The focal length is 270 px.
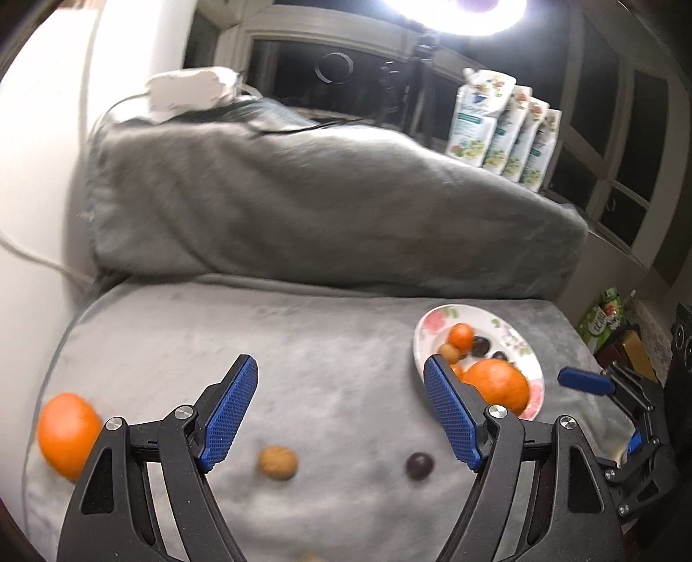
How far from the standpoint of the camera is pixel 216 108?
0.220 meters

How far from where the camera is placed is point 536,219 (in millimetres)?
329

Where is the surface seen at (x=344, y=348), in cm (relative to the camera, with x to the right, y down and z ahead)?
(0.4, 6.4, 27.7)

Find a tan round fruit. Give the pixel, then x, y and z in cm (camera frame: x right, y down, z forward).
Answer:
(278, 462), at (-4.4, 12.5, 15.6)

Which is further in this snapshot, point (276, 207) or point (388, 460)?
point (276, 207)

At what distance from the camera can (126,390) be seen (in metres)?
0.175

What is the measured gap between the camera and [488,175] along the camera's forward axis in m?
0.292

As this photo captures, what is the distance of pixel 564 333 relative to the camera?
1.196 ft

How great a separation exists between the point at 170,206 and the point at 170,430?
0.901 feet

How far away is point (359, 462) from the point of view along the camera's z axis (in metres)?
0.182

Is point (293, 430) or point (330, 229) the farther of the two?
point (330, 229)

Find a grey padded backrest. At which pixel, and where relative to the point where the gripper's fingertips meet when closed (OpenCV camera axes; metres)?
[324, 202], offset (-0.017, -0.123, 0.137)

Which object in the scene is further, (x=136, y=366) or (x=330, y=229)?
(x=330, y=229)

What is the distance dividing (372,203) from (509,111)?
43.9 cm

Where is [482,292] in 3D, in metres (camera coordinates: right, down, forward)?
(0.239, 0.008, 0.403)

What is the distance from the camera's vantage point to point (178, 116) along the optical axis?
23.6cm

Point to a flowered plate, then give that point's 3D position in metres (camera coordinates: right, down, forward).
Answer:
(491, 320), at (0.203, 0.044, 0.315)

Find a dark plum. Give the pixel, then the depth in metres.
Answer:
(419, 466), 0.170 metres

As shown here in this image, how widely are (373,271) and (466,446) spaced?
280 millimetres

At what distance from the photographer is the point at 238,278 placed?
1.056 ft

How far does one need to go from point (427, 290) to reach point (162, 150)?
0.391 m
